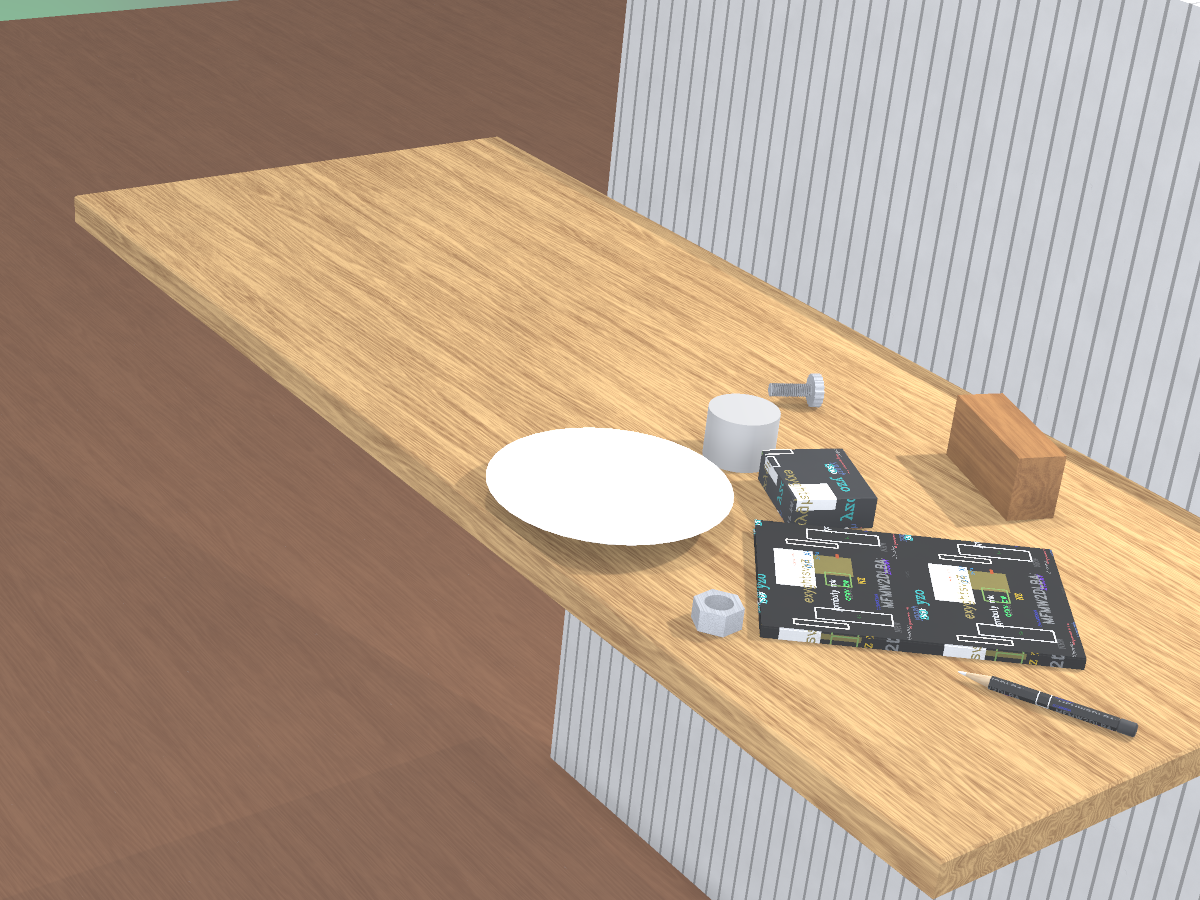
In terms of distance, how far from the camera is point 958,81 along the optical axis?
6.589 ft

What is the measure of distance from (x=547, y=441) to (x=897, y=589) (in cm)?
31.0

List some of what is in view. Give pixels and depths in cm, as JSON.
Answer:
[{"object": "book", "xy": [913, 595], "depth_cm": 148.2}, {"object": "nut", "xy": [717, 613], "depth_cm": 141.8}]

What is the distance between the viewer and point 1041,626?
146.0 centimetres

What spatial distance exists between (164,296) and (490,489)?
2.767m

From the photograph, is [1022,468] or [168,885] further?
[168,885]

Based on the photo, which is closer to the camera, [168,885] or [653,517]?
[653,517]

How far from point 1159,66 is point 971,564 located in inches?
21.78

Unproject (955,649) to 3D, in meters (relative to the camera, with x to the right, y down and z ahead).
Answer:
(0.246, 0.138, 1.426)

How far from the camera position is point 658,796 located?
267.7 centimetres

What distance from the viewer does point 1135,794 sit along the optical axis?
133.3 cm

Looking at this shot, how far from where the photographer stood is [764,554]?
4.970ft

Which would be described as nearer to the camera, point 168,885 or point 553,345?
point 553,345

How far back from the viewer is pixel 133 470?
350.0cm

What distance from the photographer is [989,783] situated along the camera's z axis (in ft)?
4.256

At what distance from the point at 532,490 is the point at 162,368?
2.423 m

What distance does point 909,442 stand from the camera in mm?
1730

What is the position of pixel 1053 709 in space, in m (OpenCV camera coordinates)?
(0.303, 0.173, 1.377)
